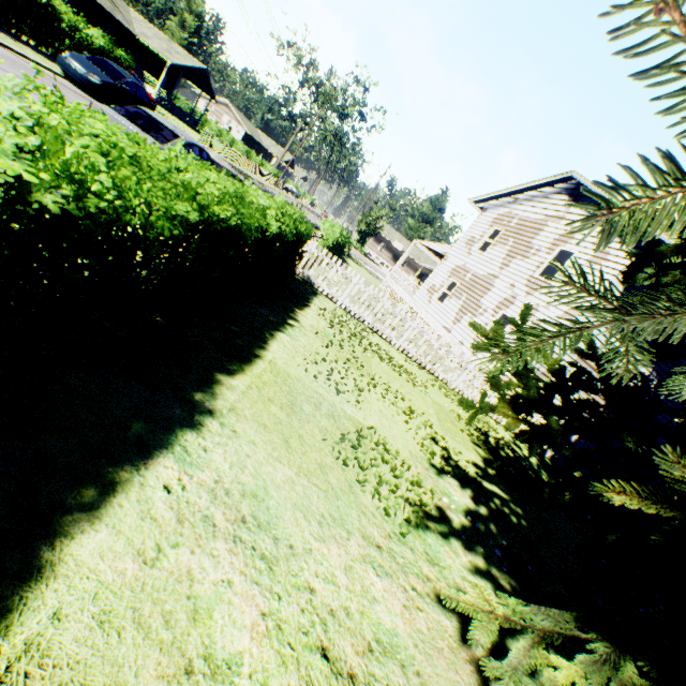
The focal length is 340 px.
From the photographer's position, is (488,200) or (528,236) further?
(488,200)

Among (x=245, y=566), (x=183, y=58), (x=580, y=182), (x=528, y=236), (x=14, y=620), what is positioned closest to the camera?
(x=14, y=620)

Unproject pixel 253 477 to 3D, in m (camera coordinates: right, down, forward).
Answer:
(-0.84, 1.27, 3.24)

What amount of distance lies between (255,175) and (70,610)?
51709 mm

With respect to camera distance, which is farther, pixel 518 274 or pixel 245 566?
pixel 518 274

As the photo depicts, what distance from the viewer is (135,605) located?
1.94 meters

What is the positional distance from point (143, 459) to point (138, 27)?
54.6 metres

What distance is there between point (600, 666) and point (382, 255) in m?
64.2

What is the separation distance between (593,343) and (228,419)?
395 cm

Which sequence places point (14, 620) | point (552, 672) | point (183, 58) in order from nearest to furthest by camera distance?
point (14, 620) < point (552, 672) < point (183, 58)

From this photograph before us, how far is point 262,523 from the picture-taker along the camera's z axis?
289 cm

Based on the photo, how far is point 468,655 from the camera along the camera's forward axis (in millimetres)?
3115

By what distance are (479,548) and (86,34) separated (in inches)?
1083

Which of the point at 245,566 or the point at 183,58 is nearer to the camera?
the point at 245,566

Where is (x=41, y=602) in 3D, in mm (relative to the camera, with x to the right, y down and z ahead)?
(-1510, 1301, 1717)

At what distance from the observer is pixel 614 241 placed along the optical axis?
12938mm

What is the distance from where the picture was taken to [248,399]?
4.19 m

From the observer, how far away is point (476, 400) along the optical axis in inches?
482

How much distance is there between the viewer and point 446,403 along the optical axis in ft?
33.3

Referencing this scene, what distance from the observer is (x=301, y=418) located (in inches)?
181

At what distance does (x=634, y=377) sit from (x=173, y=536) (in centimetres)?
446

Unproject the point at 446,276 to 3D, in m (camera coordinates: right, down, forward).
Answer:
(6.22, -4.03, 20.61)

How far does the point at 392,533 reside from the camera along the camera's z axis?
12.6 ft
